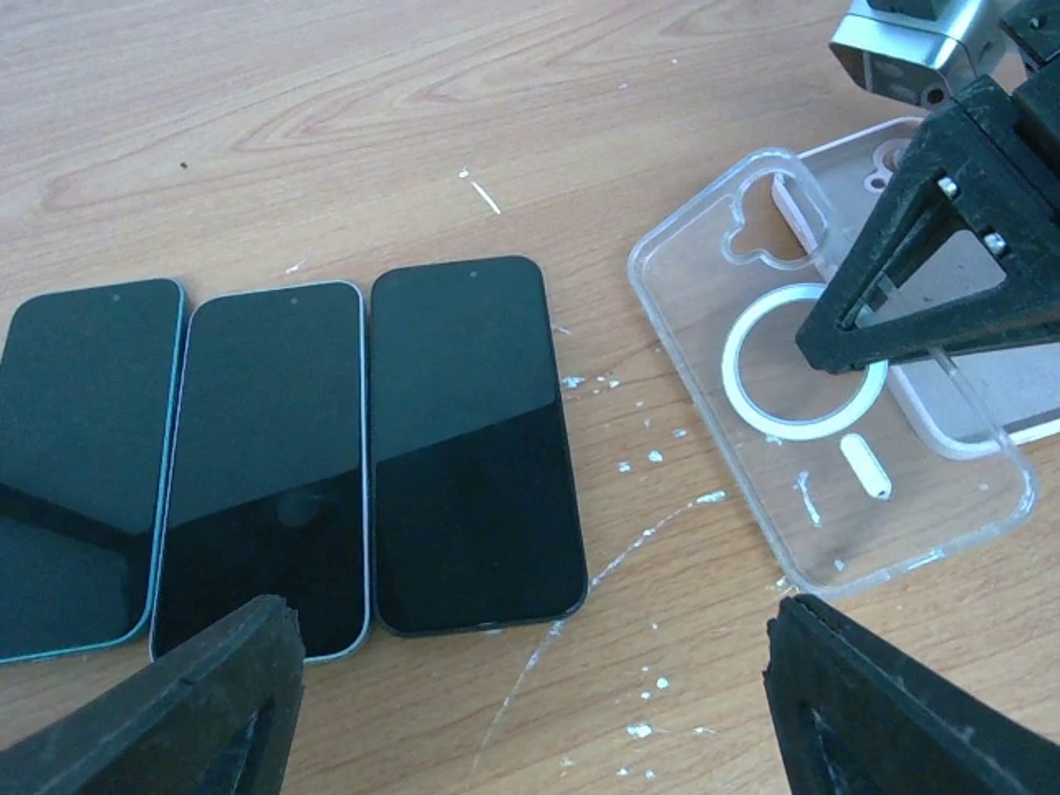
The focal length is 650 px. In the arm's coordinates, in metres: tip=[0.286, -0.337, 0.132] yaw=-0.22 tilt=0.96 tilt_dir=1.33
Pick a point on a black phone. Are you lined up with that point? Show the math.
Black phone: pixel (90, 360)
Where the gripper would land if lowered vertically: (525, 707)
Error right in the picture: about -0.171 m
Error up in the picture: about 0.123 m
Picture right, in the arm's axes = (cos(yaw), sin(yaw)) = (cos(-0.22), sin(-0.22)) = (0.976, -0.218)
Picture up, in the arm's axes = (-sin(yaw), cos(yaw)) = (0.218, 0.976)
Move = error right * picture right + error up * picture up = -0.171 * (0.976, -0.218) + 0.123 * (0.218, 0.976) = (-0.140, 0.157) m
Goal = tip + move = (0.286, -0.337) + (-0.140, 0.157) = (0.146, -0.180) m
Length of the move = sqrt((-0.140)^2 + 0.157^2) = 0.210 m
Lined up (within 0.02 m)? 0.210 >= 0.02, so no
